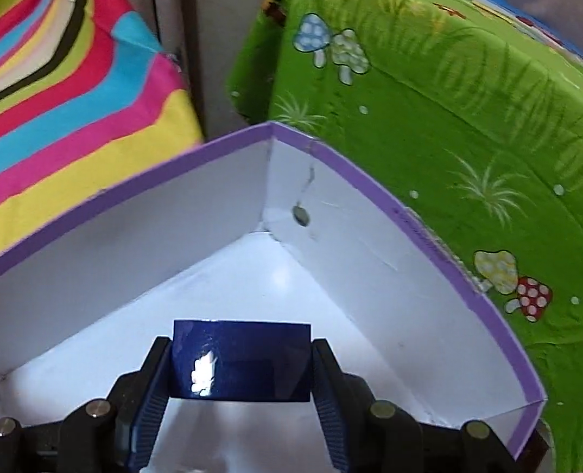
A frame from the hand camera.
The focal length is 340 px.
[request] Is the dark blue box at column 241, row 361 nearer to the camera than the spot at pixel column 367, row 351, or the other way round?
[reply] The dark blue box at column 241, row 361, I think.
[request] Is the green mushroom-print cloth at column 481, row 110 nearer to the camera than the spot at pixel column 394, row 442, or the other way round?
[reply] The spot at pixel column 394, row 442, I think.
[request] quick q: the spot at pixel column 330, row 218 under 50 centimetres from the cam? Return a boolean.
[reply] True
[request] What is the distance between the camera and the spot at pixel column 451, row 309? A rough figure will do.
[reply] Maybe 17 centimetres.
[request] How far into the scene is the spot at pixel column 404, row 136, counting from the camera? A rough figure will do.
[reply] The depth is 34 centimetres.
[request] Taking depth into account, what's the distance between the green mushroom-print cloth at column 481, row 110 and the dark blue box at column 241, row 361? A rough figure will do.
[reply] Around 29 centimetres, point to point.
